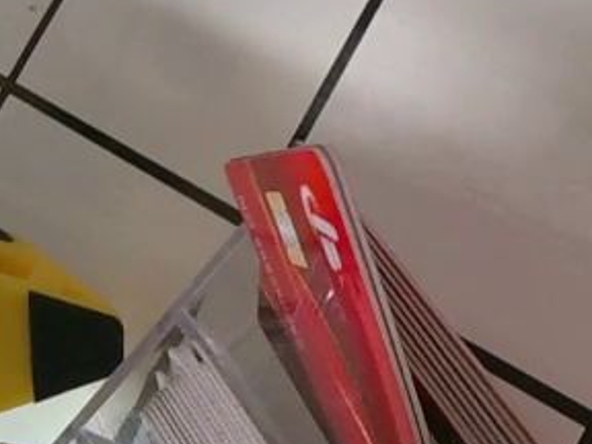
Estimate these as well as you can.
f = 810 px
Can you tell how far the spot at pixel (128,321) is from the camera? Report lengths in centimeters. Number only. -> 22.7
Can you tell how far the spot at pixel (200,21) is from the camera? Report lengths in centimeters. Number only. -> 23.8
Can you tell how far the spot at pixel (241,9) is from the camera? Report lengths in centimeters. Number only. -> 23.2
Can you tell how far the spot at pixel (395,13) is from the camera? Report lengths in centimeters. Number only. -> 21.0
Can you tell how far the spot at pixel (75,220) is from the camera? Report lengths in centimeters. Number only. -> 24.2
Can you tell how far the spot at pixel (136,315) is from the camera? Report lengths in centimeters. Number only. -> 22.5
